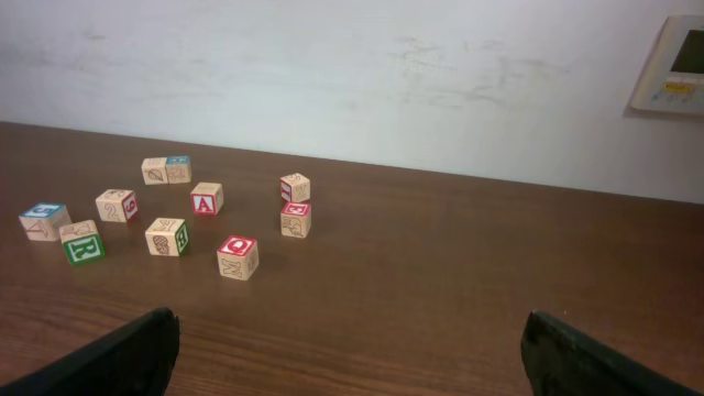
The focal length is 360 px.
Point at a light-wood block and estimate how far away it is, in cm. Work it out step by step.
Pixel: (45, 218)
Edges: (45, 202), (45, 240)
Span in the image = 240 − 202 = 38 px
Physical span ≈ 4.2 cm
Distance = focal length × physical span / span in the image = 360 × 4.2 / 38 = 39.8 cm
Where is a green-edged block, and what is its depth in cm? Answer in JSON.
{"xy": [84, 249], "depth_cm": 36.0}
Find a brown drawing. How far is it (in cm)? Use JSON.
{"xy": [160, 240], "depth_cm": 37.3}
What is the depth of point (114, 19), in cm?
59.2
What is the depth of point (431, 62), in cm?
55.3
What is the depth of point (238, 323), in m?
0.310
